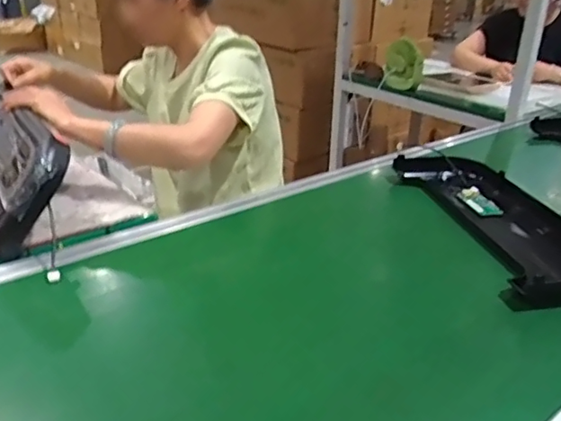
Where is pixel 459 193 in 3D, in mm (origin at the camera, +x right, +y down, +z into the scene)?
(354, -33, 1064)

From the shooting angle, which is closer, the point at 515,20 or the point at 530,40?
the point at 530,40

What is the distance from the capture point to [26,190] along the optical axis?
31.44 inches

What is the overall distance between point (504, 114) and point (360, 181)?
0.779m

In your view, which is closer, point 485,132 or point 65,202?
point 65,202

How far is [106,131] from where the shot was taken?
3.120 ft

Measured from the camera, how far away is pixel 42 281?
76.5 centimetres

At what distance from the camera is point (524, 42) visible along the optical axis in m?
1.519

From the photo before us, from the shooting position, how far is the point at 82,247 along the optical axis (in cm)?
87.2

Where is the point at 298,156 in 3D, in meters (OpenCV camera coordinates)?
(0.085, -0.249, 2.496)

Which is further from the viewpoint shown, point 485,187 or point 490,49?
point 490,49

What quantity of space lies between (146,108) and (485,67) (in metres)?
1.420

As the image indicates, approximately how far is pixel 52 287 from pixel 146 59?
72.6 centimetres

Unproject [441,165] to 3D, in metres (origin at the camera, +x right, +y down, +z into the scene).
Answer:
(0.344, -0.097, 1.150)

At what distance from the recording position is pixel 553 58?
205.6 centimetres

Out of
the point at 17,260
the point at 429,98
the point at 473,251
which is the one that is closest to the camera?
the point at 17,260

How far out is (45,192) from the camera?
80.5 cm

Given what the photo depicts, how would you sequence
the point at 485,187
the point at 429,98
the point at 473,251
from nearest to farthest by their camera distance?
the point at 473,251 → the point at 485,187 → the point at 429,98

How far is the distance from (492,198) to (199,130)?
0.578m

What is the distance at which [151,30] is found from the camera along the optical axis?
1130 mm

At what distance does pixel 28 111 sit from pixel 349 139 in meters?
1.554

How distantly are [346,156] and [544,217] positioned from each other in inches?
58.75

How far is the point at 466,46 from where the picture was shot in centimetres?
222.8
